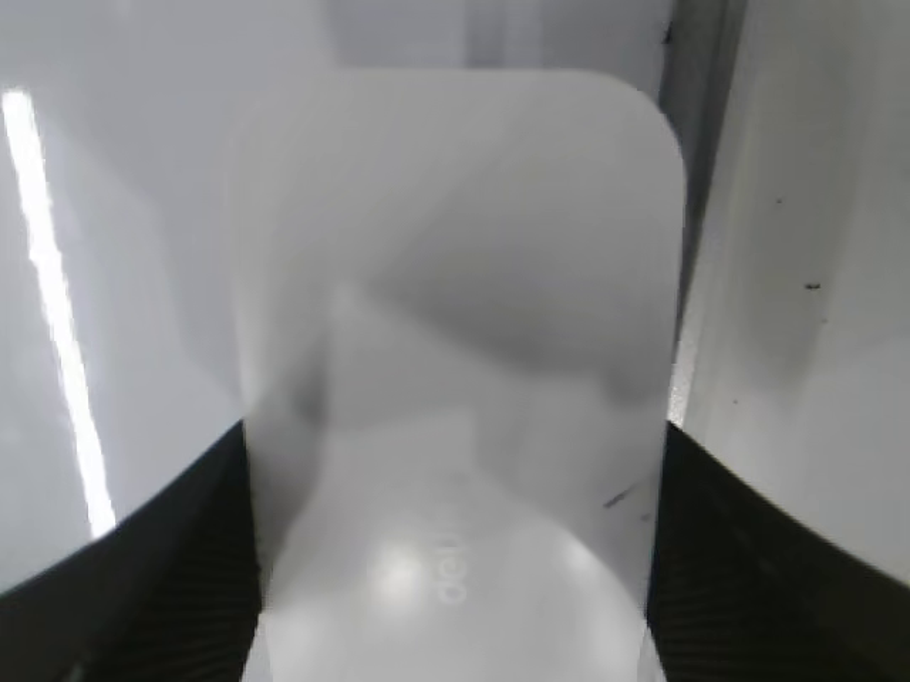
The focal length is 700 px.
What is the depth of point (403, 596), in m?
0.109
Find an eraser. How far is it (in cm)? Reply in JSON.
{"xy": [455, 326], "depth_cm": 9.7}
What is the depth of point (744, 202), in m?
0.166
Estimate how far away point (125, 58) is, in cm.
16.1
